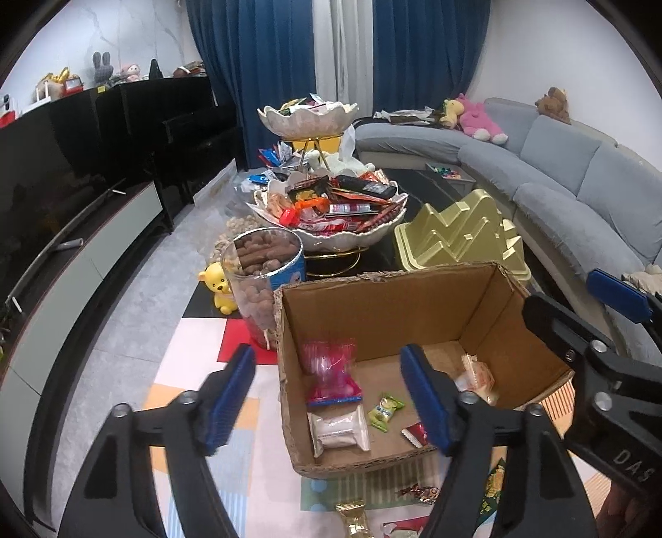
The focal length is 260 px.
the cardboard box located at 397,294 depth from viewpoint: 23 cm.
farther one between the surface at 439,217 and the white packet located at 339,428: The surface at 439,217.
dist the cardboard box located at 397,294 to the small green candy located at 385,408: 13 cm.
straight-line distance the surface at 439,217 to the red wrapper located at 416,433: 26 cm.
distant one of the surface at 437,351, the small green candy located at 385,408: The surface at 437,351.
